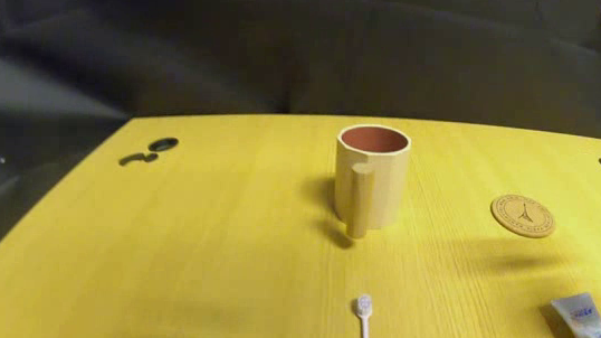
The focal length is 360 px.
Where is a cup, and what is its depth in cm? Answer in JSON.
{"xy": [361, 206], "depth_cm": 32.3}
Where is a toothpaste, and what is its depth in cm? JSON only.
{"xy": [580, 307], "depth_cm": 25.1}
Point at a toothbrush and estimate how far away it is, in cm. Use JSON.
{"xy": [361, 303], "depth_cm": 28.5}
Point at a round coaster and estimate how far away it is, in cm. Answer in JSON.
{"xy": [520, 214], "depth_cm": 39.1}
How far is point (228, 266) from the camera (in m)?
0.324
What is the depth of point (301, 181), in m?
0.453
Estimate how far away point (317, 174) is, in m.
0.469
